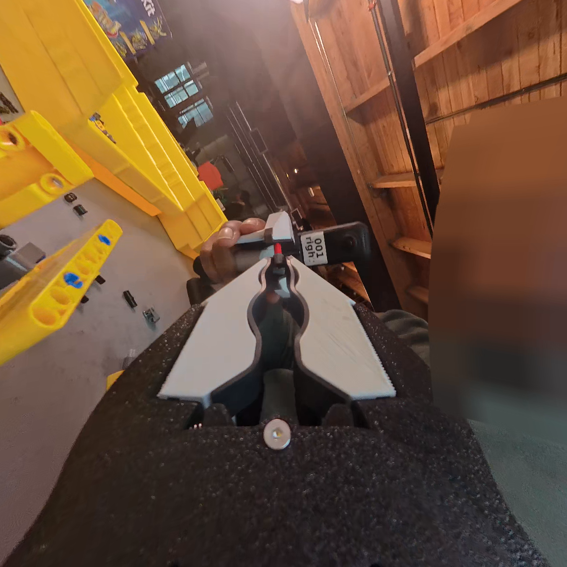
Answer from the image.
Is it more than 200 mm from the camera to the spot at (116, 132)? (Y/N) Y
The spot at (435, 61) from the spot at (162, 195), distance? 3457 mm
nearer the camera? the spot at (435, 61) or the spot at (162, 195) The spot at (162, 195)
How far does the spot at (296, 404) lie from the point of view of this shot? 300 mm
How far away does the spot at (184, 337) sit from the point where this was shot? 81 mm
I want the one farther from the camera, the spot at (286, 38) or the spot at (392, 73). The spot at (286, 38)
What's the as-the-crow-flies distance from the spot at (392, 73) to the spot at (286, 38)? 2120 mm
